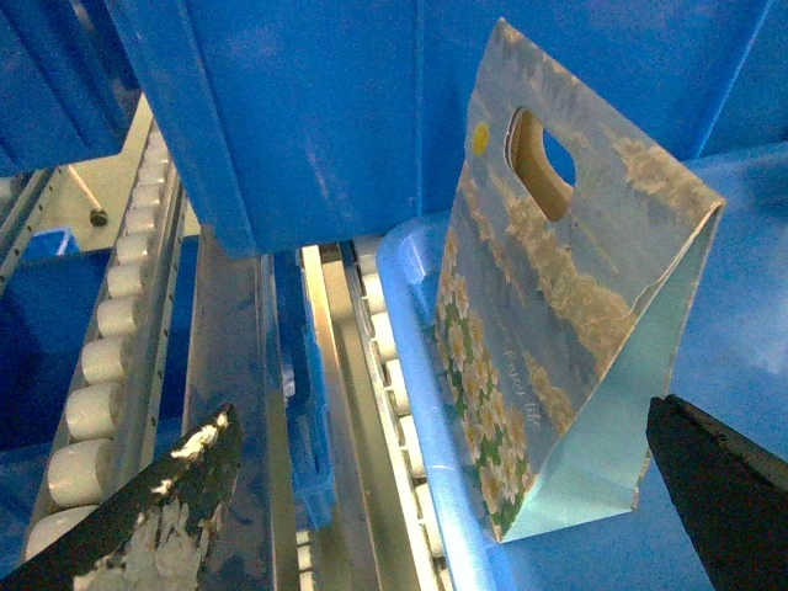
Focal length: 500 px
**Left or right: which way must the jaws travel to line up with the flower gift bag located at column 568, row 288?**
right

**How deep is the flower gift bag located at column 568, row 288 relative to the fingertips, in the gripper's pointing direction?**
1.7 in

